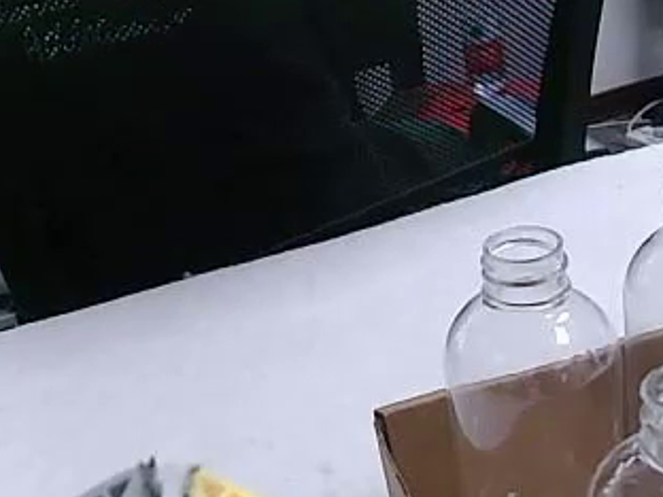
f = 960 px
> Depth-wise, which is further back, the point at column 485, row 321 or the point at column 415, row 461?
The point at column 415, row 461
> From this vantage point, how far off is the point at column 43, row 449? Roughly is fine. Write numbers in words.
Sixteen inches
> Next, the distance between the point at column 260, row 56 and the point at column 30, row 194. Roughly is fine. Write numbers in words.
Eight inches
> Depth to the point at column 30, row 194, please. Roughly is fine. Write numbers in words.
Twenty-eight inches
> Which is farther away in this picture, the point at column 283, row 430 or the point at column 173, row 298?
The point at column 173, row 298
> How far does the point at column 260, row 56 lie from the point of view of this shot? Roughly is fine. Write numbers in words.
Twenty-seven inches
